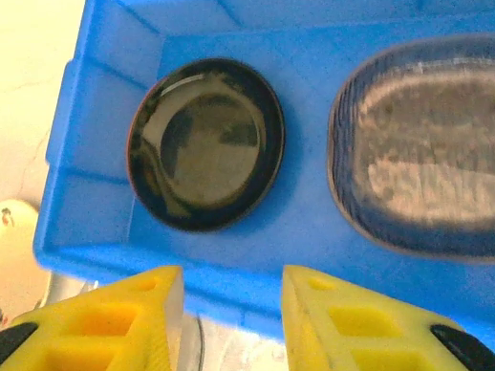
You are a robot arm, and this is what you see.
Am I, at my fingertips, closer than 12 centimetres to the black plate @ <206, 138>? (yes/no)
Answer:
no
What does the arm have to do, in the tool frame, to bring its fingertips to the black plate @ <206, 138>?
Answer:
left 2.2 centimetres, down 6.5 centimetres, forward 22.7 centimetres
